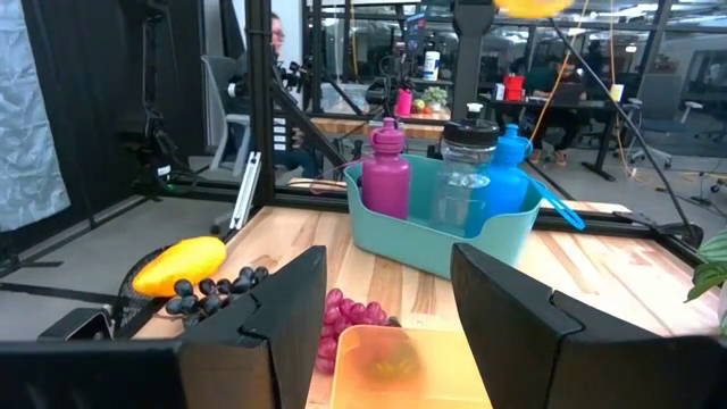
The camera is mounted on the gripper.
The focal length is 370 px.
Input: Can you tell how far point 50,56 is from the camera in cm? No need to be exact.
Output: 209 cm
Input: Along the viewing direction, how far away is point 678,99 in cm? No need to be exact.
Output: 415 cm
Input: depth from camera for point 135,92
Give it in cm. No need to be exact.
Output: 69 cm
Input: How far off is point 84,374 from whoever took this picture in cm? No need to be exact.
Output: 4 cm
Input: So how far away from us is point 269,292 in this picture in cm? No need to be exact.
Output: 7 cm
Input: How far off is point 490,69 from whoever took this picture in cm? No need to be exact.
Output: 426 cm
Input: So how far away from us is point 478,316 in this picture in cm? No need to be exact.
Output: 9 cm
